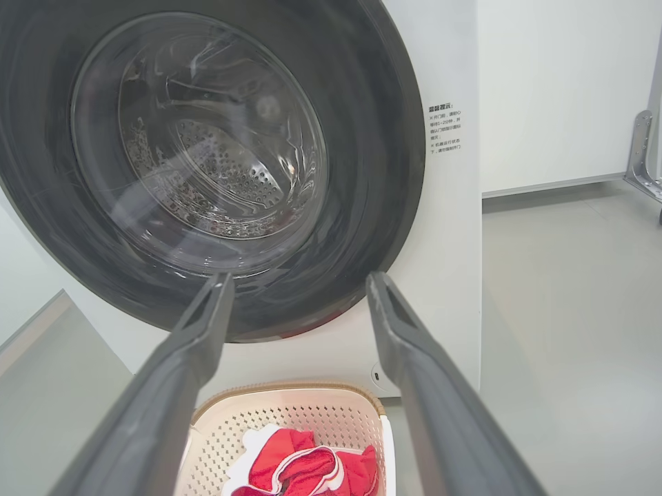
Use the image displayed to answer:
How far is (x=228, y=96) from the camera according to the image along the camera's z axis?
0.395m

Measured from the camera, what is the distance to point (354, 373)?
555 mm

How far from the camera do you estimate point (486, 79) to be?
0.889 m

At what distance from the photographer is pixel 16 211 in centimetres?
42.3

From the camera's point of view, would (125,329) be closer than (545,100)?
Yes

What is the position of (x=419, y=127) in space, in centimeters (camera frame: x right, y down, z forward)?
(8.8, -11.9, 35.5)

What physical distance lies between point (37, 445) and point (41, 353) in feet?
1.430

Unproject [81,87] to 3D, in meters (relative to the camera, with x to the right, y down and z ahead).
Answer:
(-0.277, -0.179, 0.374)

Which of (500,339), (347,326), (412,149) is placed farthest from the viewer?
(500,339)

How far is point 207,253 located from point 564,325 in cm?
69.2

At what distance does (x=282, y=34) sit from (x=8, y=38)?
274 millimetres

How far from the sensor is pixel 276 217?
1.532 feet

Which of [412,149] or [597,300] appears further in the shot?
[597,300]

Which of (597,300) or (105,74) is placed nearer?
(105,74)

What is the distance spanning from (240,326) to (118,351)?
0.866ft

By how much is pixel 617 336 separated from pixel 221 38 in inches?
31.48

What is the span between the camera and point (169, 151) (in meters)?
0.436

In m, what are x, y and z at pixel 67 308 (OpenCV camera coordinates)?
(-1.032, 0.234, 1.255)

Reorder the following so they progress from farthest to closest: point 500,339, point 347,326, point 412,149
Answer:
point 500,339 > point 347,326 > point 412,149

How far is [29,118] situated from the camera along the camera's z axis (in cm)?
37.3

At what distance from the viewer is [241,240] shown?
474mm

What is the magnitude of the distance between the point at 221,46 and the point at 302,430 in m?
0.538

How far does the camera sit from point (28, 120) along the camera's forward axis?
1.226ft
